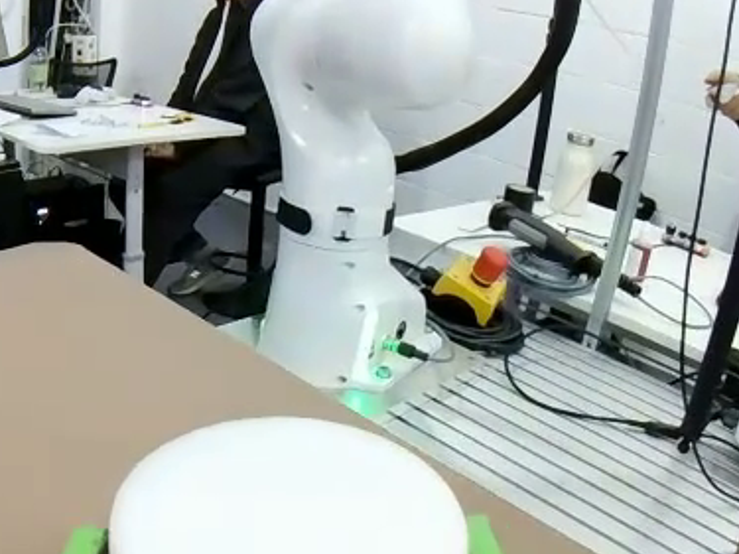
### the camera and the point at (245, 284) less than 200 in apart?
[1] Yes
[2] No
1

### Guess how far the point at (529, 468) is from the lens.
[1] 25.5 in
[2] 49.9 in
1

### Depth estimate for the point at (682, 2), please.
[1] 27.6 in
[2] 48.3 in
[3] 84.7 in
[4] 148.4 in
3

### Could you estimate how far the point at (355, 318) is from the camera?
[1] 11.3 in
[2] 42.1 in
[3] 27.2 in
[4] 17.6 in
3

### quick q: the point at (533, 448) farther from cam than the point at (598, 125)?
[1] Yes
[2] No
2

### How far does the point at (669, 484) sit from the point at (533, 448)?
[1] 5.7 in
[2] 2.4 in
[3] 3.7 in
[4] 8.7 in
1

